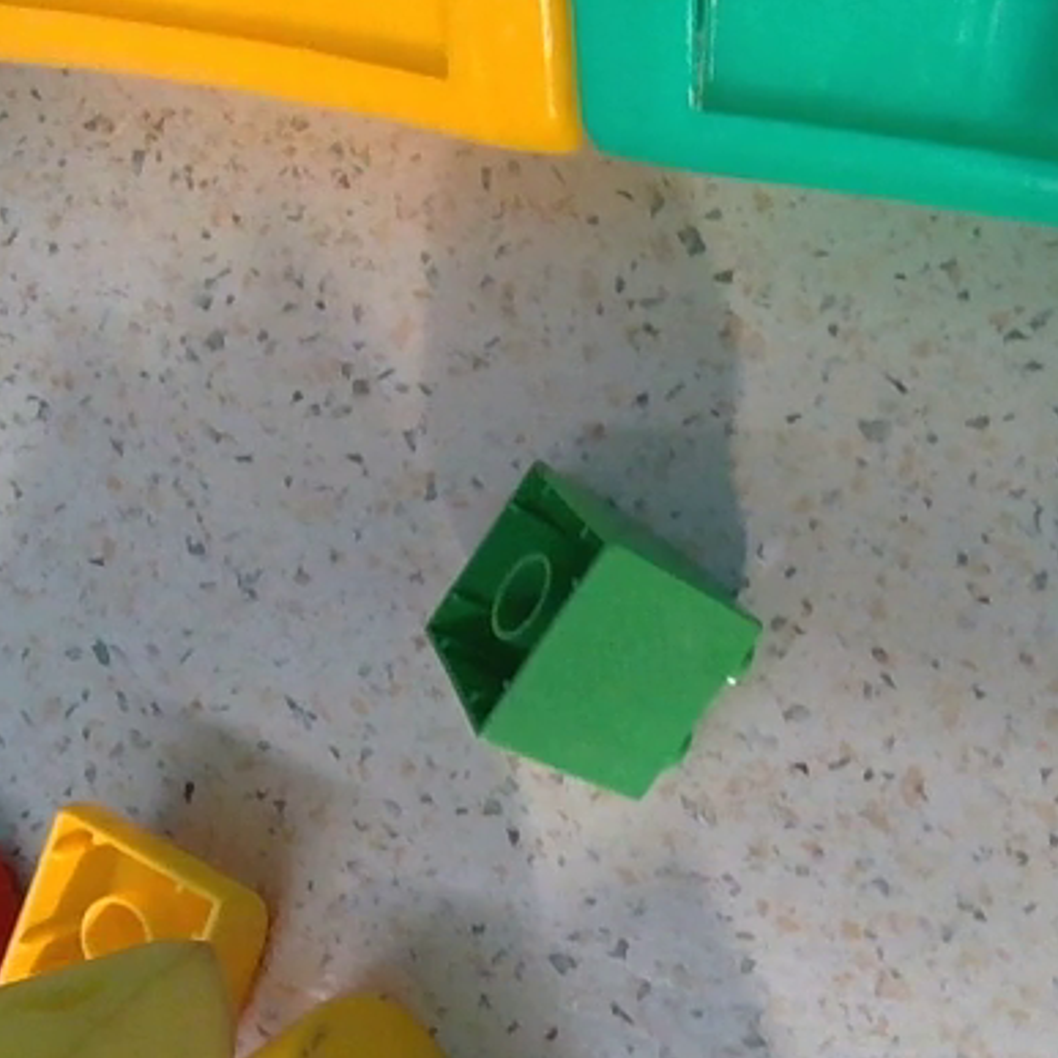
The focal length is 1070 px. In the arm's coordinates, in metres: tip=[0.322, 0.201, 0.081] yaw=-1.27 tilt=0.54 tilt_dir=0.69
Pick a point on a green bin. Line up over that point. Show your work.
Green bin: pixel (1010, 97)
Spot straight below the gripper: (773, 844)
Gap right in the image ≈ 0.033 m
Gap up in the image ≈ 0.089 m
Image right, in the arm's axes = (cos(yaw), sin(yaw)) = (cos(-1.27), sin(-1.27)) = (0.296, -0.955)
Image up, in the arm's axes = (-sin(yaw), cos(yaw)) = (0.955, 0.296)
Move = gap right × image right + gap up × image up = 0.033 × (0.296, -0.955) + 0.089 × (0.955, 0.296) = (0.095, -0.005) m
Target = tip + move = (0.322, 0.201) + (0.095, -0.005) = (0.417, 0.196) m
Length of the move = √(0.095² + (-0.005)²) = 0.095 m
Already lined up (within 0.02 m)? 0.095 ≥ 0.02, so no
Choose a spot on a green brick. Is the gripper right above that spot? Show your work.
Green brick: pixel (594, 632)
Spot straight below the gripper: (773, 844)
Gap right in the image ≈ -0.018 m
Gap up in the image ≈ 0.032 m
Image right, in the arm's axes = (cos(yaw), sin(yaw)) = (cos(-1.27), sin(-1.27)) = (0.296, -0.955)
Image up, in the arm's axes = (-sin(yaw), cos(yaw)) = (0.955, 0.296)
Move = gap right × image right + gap up × image up = -0.018 × (0.296, -0.955) + 0.032 × (0.955, 0.296) = (0.025, 0.027) m
Target = tip + move = (0.322, 0.201) + (0.025, 0.027) = (0.347, 0.228) m
Length of the move = √(0.025² + 0.027²) = 0.037 m
Lined up (within 0.02 m)? 0.037 ≥ 0.02, so no
